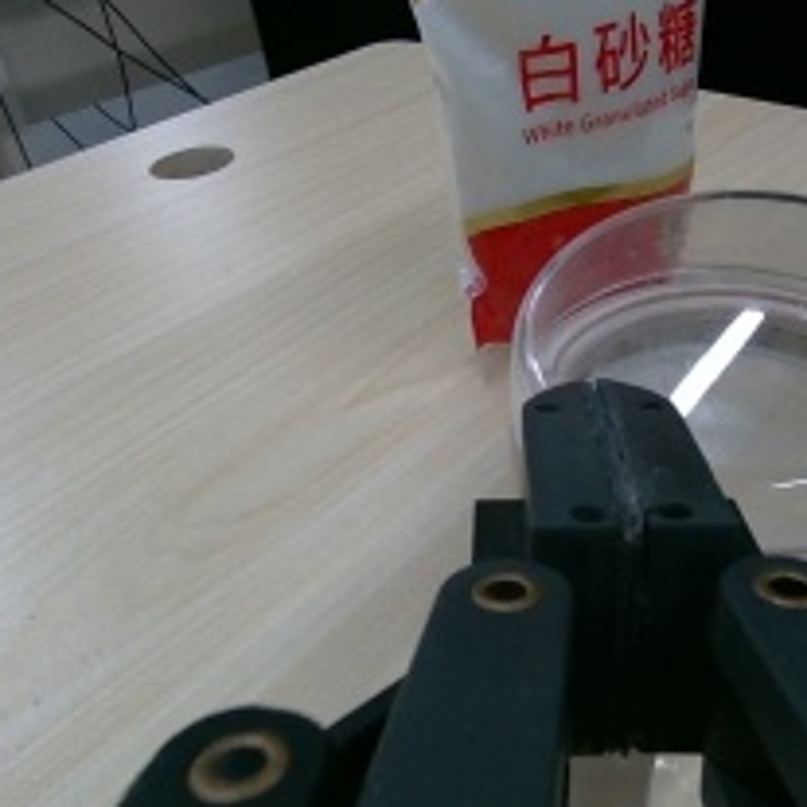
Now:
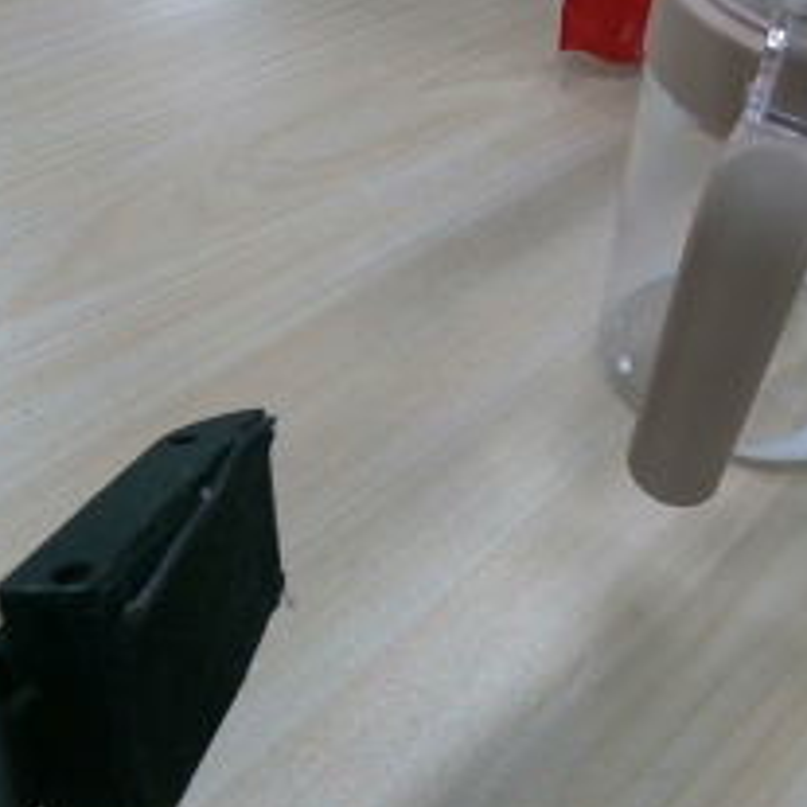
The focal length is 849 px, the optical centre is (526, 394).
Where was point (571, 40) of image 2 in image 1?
[486, 336]
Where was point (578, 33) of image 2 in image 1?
[492, 328]
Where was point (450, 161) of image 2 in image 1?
[377, 491]
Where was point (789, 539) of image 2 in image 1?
out of view
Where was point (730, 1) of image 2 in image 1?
hidden
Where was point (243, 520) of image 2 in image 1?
on the gripper
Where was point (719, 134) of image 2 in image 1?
hidden
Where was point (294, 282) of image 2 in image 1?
[218, 674]
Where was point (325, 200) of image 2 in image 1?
[252, 562]
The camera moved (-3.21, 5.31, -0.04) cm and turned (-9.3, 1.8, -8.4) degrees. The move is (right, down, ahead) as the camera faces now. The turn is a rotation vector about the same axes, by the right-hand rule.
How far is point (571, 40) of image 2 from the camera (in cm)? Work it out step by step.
In image 1: (486, 336)
Lens distortion: small
Corrected for the turn = (486, 336) rotated by (9.3, -1.8, 8.4) degrees = (477, 188)
Shift in y = 188 - 40 = 148 px
Pixels from centre = 188 - 394 = -206 px
Depth = (focal length * move down - pixels from centre * move ahead) / shift = (849 * 5.31 - (-206) * (-0.04)) / 148 = (4508.19 - 8.24) / 148 = 4499.95 / 148 = 30.4 cm
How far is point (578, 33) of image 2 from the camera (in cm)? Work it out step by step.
In image 1: (492, 328)
Lens distortion: small
Corrected for the turn = (492, 328) rotated by (9.3, -1.8, 8.4) degrees = (485, 180)
Shift in y = 180 - 33 = 147 px
Pixels from centre = 180 - 394 = -214 px
Depth = (focal length * move down - pixels from centre * move ahead) / shift = (849 * 5.31 - (-214) * (-0.04)) / 147 = (4508.19 - 8.56) / 147 = 4499.63 / 147 = 30.6 cm
